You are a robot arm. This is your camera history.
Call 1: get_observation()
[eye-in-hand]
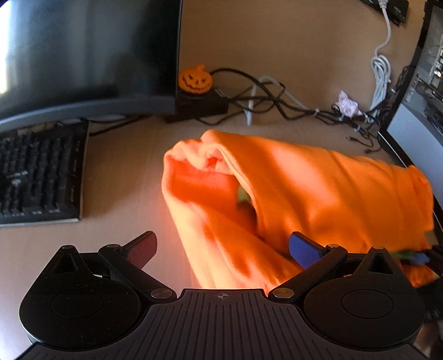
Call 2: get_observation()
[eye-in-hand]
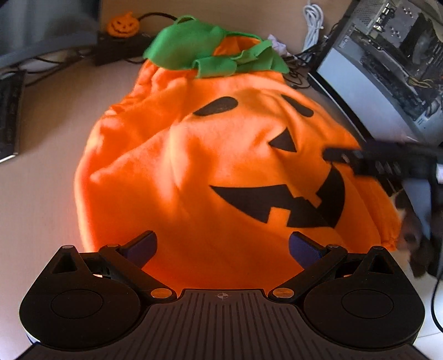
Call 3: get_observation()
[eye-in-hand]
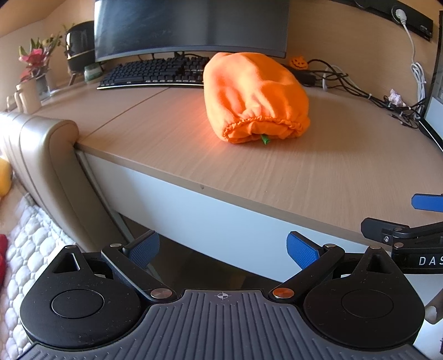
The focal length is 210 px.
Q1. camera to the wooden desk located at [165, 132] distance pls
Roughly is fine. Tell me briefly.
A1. Estimated at 30 cm.

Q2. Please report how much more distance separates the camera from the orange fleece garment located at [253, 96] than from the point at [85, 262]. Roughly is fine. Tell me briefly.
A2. Just about 18 cm.

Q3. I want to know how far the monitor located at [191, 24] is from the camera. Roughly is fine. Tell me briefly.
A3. About 42 cm from the camera.

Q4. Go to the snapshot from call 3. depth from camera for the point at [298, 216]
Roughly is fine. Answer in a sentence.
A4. Its depth is about 19 cm.

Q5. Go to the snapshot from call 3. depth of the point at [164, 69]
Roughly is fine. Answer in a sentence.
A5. The camera is 49 cm from the point at [164, 69].

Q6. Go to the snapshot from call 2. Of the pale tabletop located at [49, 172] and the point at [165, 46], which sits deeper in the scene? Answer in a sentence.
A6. The point at [165, 46] is the more distant one.

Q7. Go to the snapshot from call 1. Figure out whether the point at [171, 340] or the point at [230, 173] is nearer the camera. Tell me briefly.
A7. the point at [171, 340]

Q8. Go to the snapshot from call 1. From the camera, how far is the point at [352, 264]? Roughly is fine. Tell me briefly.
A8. 8 cm from the camera.

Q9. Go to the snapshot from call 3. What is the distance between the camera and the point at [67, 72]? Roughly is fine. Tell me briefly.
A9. Roughly 88 cm from the viewpoint.

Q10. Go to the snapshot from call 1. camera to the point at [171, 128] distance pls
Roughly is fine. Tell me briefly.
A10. Roughly 30 cm.

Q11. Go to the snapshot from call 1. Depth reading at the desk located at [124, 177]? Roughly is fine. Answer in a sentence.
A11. I'd say 23 cm.

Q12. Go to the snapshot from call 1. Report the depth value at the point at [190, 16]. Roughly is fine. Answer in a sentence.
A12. The depth is 25 cm.

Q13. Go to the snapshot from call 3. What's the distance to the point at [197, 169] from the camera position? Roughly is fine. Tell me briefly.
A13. Somewhere near 24 cm.

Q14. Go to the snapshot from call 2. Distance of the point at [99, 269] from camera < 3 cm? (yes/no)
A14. no

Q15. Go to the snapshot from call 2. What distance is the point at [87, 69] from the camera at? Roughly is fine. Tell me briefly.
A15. Depth: 24 cm.

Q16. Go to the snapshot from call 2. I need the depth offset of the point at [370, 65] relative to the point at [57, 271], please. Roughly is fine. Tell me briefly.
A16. Looks like 32 cm.

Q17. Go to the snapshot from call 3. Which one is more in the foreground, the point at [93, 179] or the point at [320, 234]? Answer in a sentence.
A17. The point at [320, 234] is closer to the camera.

